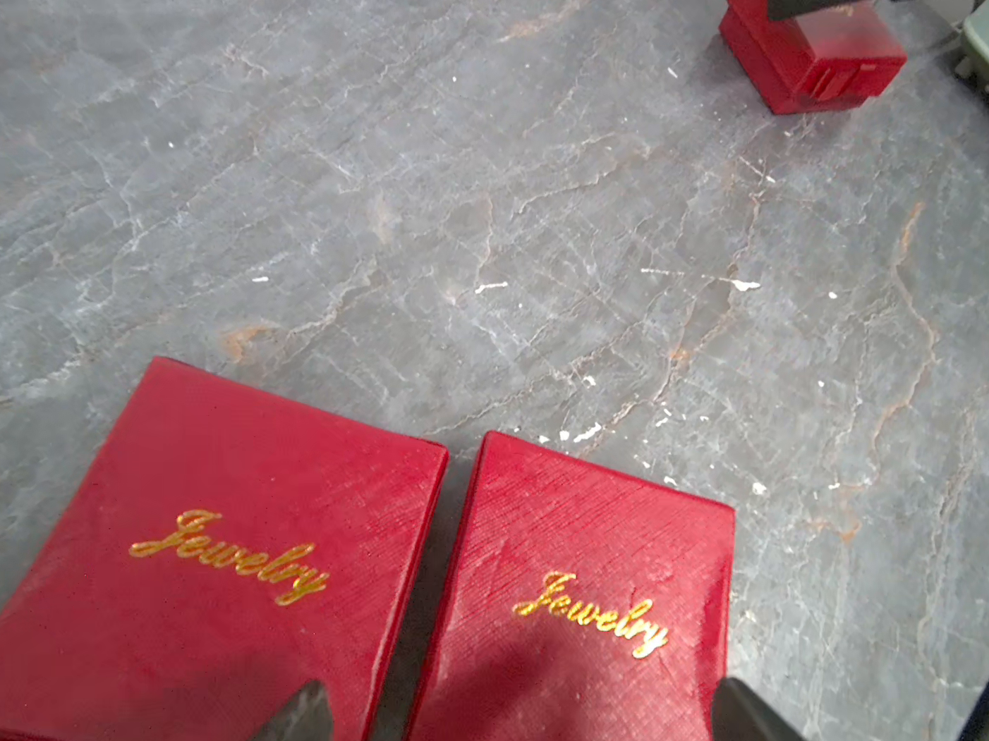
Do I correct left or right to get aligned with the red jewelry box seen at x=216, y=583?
My answer: left.
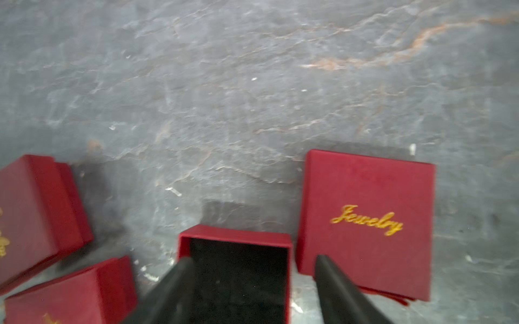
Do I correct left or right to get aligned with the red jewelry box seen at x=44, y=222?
My answer: left.
